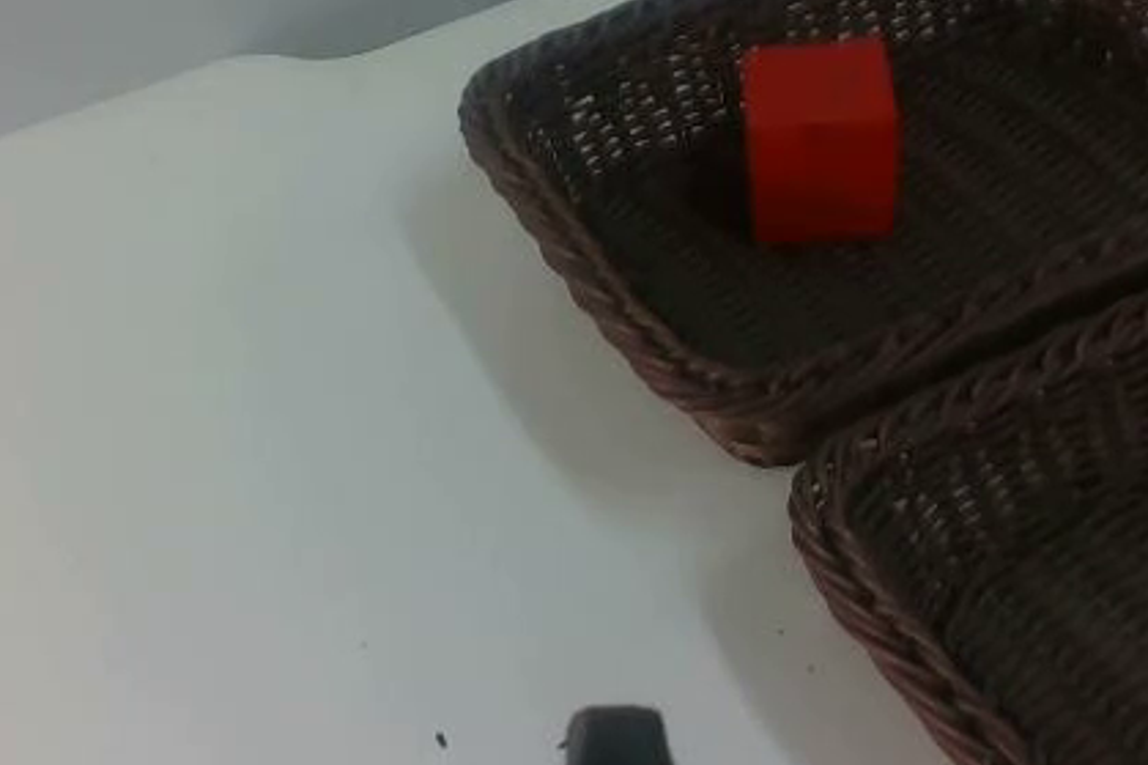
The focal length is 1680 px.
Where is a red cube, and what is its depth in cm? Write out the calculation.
Pixel: (817, 102)
Opposite edges: (815, 44), (830, 241)
Size in pixels = sqrt((830 - 815)^2 + (241 - 44)^2) = 198 px
Real size ≈ 6.8 cm
Distance from the camera = focal length * real size / size in pixels = 1680 * 6.8 / 198 = 57.7 cm
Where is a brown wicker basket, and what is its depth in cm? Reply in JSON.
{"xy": [1130, 75], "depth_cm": 63.6}
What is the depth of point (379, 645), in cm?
52.1
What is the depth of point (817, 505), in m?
0.463
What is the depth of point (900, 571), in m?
0.487
